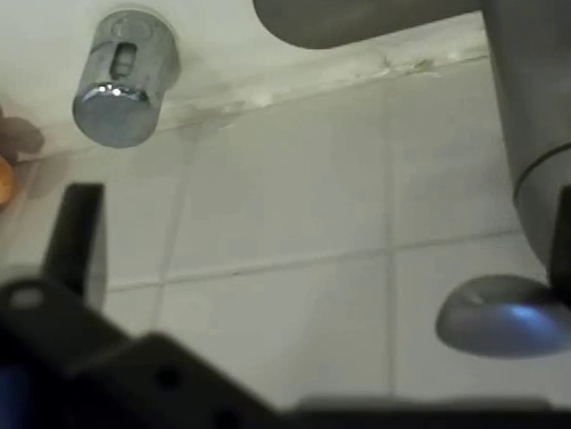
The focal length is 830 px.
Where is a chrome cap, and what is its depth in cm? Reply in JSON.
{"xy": [124, 79], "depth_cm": 38.9}
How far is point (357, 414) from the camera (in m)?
0.095
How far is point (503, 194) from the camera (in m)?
0.342
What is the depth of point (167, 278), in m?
0.393
